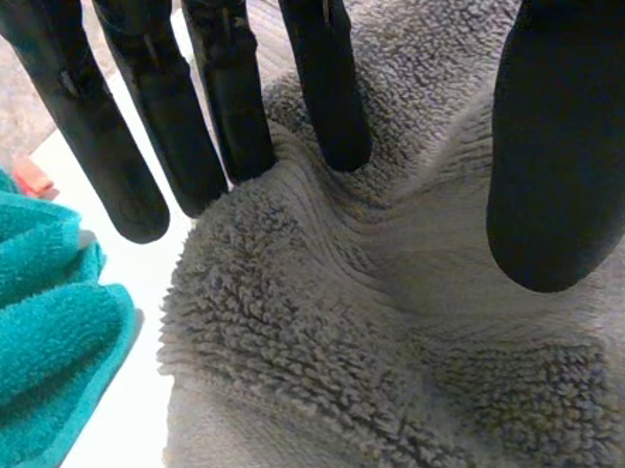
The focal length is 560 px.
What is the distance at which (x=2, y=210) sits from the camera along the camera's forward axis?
298mm

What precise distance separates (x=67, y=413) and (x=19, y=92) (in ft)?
1.64

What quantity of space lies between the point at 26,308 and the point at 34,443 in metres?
0.05

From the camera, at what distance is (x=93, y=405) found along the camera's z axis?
0.19m

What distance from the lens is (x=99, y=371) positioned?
198mm

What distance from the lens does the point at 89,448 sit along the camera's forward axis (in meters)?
0.18

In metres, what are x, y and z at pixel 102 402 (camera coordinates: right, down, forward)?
(-0.074, 0.059, 0.191)

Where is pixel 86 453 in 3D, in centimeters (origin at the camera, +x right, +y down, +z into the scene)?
(-7.4, 7.2, 17.7)

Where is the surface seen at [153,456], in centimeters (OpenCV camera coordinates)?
(-4.8, 6.8, 16.4)

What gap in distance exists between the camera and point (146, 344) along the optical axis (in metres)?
0.20

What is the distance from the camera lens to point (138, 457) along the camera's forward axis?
0.17 metres

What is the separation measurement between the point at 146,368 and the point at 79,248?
0.347 feet

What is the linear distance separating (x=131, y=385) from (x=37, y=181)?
0.25 meters

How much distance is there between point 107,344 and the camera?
0.665 ft

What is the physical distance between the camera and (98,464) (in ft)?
0.56

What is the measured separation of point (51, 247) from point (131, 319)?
0.237 feet

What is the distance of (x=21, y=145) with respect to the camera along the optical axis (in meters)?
0.59
